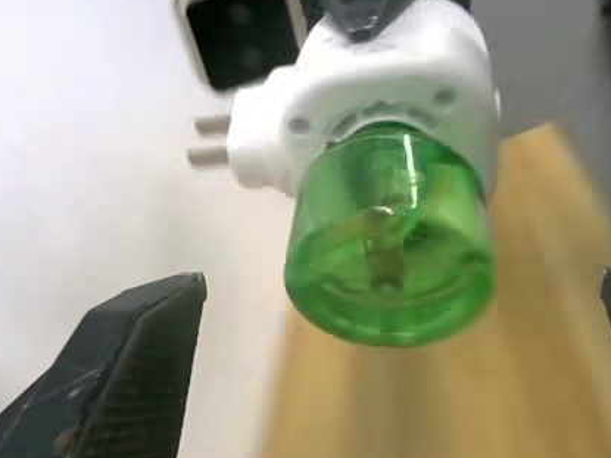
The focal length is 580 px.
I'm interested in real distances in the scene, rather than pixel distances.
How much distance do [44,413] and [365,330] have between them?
7.2cm

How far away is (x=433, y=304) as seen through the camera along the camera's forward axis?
0.388 feet

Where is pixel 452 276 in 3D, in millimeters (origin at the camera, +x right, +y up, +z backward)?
(30, -9, -114)

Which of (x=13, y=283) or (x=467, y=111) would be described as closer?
(x=467, y=111)

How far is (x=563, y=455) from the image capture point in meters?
0.297

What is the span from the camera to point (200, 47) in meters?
0.230

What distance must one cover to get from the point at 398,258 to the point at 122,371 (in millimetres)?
60

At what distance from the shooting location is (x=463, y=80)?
0.403ft

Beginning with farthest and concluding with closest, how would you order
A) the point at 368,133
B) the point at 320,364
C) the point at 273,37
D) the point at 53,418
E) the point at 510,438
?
the point at 320,364
the point at 510,438
the point at 273,37
the point at 368,133
the point at 53,418

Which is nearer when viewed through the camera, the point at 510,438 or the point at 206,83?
the point at 206,83

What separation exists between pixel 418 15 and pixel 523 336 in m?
0.298

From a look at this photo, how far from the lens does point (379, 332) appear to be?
0.404 ft

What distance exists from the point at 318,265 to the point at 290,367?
38.8cm

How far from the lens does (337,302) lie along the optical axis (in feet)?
0.396

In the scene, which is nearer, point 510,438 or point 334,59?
point 334,59

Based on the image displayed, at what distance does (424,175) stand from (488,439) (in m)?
0.268

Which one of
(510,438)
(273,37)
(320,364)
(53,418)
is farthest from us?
(320,364)

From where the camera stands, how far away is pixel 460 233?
0.354 ft

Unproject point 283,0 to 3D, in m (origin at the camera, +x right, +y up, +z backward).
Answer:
(-0.008, 0.088, -0.227)

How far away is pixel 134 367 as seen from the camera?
0.237 feet

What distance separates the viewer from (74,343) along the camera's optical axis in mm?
74

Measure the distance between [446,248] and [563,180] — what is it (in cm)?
44.6

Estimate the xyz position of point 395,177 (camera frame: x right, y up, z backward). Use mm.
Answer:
(18, 10, -114)
